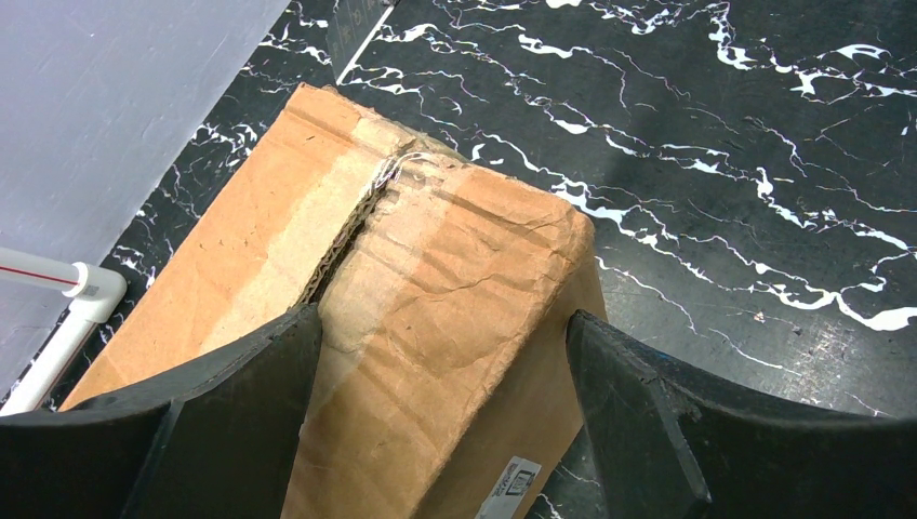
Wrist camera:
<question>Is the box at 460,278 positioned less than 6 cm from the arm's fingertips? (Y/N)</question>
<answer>Y</answer>
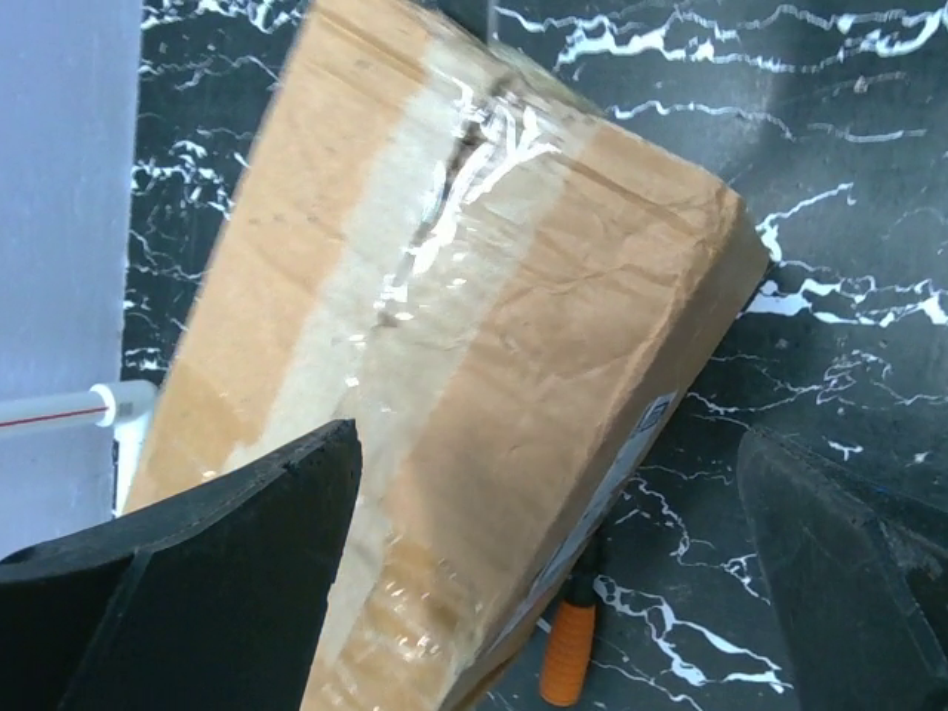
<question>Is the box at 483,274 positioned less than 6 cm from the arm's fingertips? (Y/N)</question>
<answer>Y</answer>
